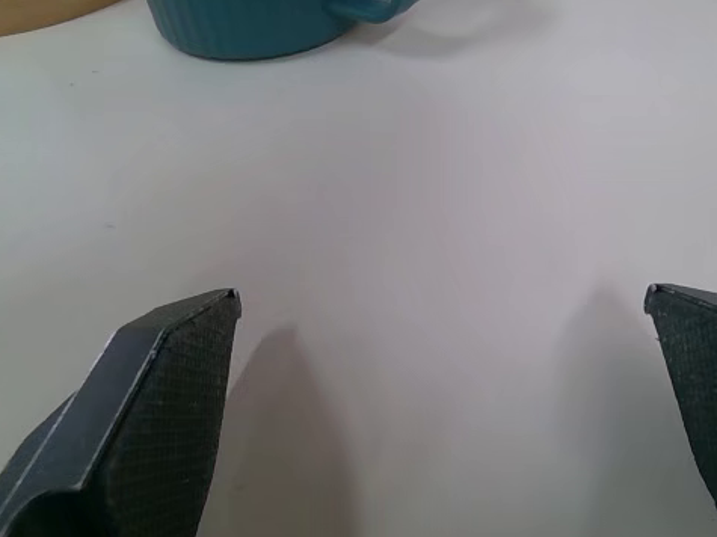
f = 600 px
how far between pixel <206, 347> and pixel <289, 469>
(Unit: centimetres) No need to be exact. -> approx 3 centimetres
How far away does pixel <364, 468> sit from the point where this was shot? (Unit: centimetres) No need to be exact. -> Around 10 centimetres.
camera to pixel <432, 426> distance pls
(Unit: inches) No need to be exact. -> The depth is 4 inches.
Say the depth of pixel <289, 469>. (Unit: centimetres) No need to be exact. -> It's roughly 10 centimetres from the lens.
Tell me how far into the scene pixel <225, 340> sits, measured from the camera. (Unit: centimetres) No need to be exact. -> The camera is 9 centimetres from pixel <225, 340>.
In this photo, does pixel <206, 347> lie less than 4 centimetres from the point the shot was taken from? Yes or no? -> no
